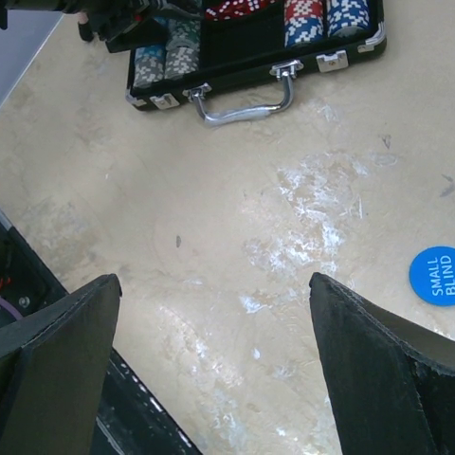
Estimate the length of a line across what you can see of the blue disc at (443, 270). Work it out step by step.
Real size ≈ 5.1 cm
Opposite edges: (443, 245), (443, 306)
Size in the image = 306 - 245 = 61 px
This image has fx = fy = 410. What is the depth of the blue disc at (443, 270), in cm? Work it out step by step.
Depth = focal length · real size / size in the image = 410 · 5.1 / 61 = 34.3 cm
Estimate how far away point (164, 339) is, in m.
0.441
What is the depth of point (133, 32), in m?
0.456
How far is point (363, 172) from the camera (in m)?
0.393
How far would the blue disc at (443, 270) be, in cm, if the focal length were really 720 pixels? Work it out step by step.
Depth = focal length · real size / size in the image = 720 · 5.1 / 61 = 60.2 cm
